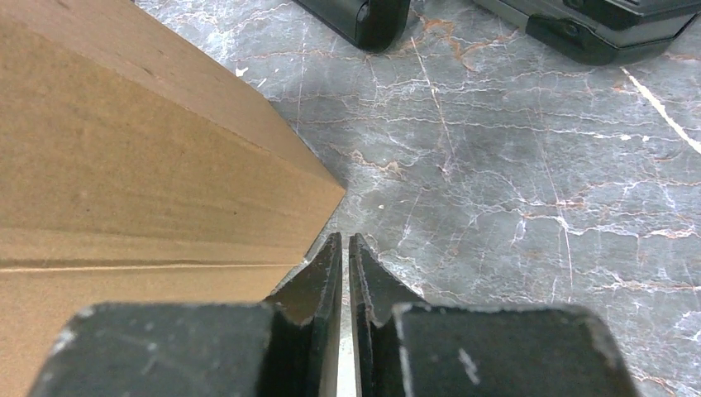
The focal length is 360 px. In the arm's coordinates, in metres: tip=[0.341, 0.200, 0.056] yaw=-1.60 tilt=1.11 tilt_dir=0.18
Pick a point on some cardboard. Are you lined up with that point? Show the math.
Cardboard: pixel (171, 196)
Going straight down, the gripper lands at: (379, 245)
Offset right in the picture ~ -0.026 m
Offset up in the picture ~ 0.009 m
Picture right, in the arm's axes = (cos(yaw), sin(yaw)) = (cos(-1.60), sin(-1.60)) = (-0.029, -1.000)
Picture up, in the arm's axes = (-sin(yaw), cos(yaw)) = (1.000, -0.029)
Move = offset right * picture right + offset up * picture up = -0.026 * (-0.029, -1.000) + 0.009 * (1.000, -0.029) = (0.010, 0.026) m
Target = tip + move = (0.341, 0.200) + (0.010, 0.026) = (0.351, 0.226) m
Length of the move = sqrt(0.010**2 + 0.026**2) = 0.028 m
Lined up (within 0.02 m)? 0.028 >= 0.02, so no
